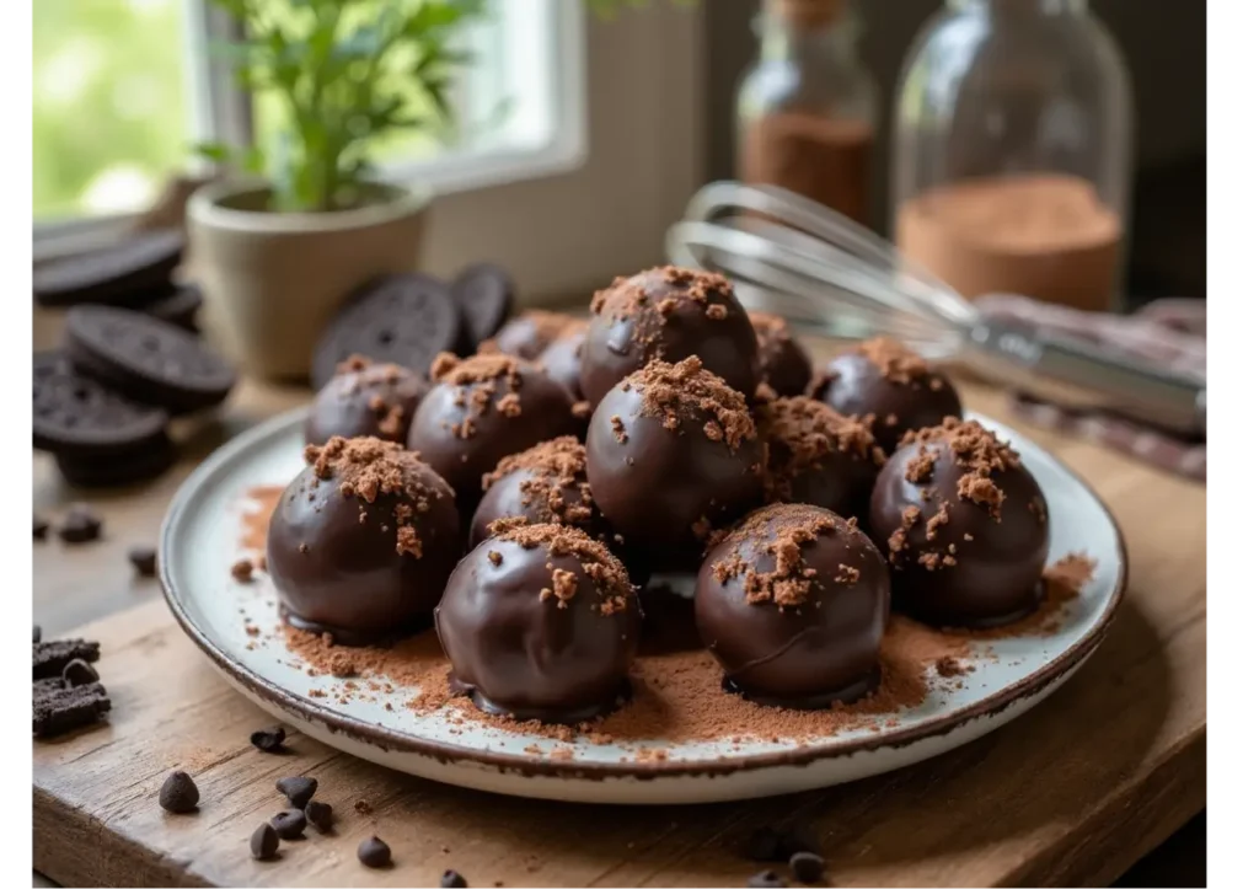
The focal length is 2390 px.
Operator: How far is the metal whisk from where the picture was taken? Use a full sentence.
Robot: Measured from the camera, the metal whisk is 718 millimeters away.
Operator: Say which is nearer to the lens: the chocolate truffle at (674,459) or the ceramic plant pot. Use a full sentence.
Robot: In the comparison between the chocolate truffle at (674,459) and the ceramic plant pot, the closer to the camera is the chocolate truffle.
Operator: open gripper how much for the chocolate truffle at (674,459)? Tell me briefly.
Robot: The width of the chocolate truffle at (674,459) is 38 millimeters.
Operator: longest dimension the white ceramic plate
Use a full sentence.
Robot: The longest measurement of the white ceramic plate is around 185 millimeters.
